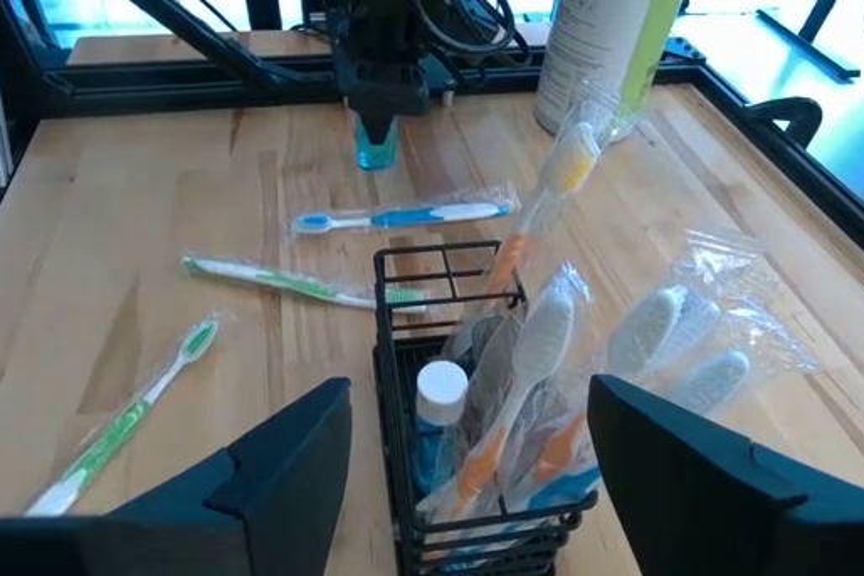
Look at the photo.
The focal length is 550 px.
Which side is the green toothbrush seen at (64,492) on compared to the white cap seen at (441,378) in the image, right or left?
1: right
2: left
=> 2
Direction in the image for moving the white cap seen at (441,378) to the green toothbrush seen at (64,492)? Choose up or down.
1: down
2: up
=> 1
